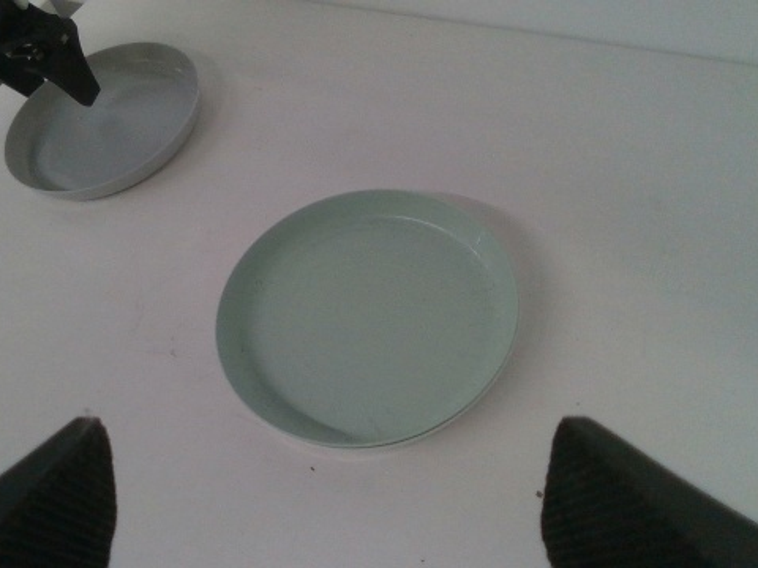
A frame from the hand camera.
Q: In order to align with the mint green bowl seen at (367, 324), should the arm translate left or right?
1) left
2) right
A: 2) right
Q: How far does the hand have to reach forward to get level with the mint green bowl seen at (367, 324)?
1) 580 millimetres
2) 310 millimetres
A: 2) 310 millimetres
